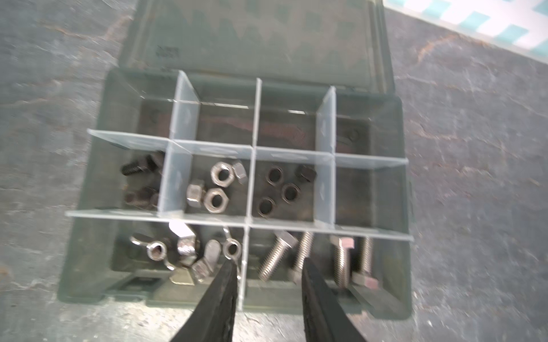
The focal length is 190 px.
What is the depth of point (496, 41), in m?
0.285
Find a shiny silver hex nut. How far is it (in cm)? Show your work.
Position in the image: (197, 187)
Endpoints: (193, 206), (197, 180)
Size in the image = sqrt((197 - 193)^2 + (206 - 180)^2) = 26 px
Real size ≈ 2.6 cm
Depth = focal length * real size / size in the image = 190 * 2.6 / 26 = 19.0 cm
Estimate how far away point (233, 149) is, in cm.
17.9
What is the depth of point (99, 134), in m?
0.170
